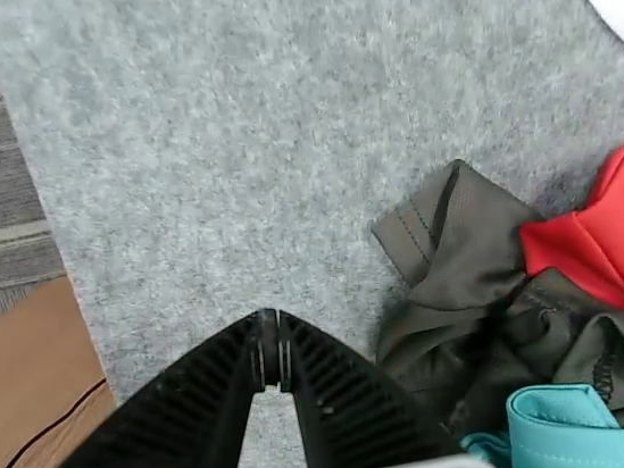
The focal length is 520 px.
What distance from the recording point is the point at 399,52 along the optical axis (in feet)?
0.606

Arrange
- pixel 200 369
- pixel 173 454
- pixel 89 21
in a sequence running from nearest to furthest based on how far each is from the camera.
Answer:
1. pixel 173 454
2. pixel 200 369
3. pixel 89 21

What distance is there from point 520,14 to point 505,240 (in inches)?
3.13

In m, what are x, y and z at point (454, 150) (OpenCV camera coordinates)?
(0.053, -0.031, 0.194)

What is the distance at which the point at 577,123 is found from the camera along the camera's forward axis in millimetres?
192

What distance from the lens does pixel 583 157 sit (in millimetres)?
195

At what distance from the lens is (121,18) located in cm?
18.0

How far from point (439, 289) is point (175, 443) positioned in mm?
134

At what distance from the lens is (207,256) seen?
203mm

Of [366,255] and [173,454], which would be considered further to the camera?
[366,255]

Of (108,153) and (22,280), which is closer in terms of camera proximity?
(108,153)

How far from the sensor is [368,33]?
0.183 m

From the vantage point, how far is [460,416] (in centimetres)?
21.0

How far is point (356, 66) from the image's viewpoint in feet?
0.608

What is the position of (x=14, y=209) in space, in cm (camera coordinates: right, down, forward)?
(-50.5, -4.1, 86.7)

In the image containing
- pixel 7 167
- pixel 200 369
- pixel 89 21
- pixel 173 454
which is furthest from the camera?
pixel 7 167

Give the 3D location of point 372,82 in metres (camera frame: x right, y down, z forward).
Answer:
(0.022, -0.054, 0.187)

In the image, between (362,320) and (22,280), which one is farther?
(22,280)

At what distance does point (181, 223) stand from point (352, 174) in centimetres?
6.9

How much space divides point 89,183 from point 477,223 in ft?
0.481

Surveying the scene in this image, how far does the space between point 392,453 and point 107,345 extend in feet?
0.543

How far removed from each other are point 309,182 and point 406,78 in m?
0.050

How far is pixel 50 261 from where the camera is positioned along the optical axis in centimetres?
89.6
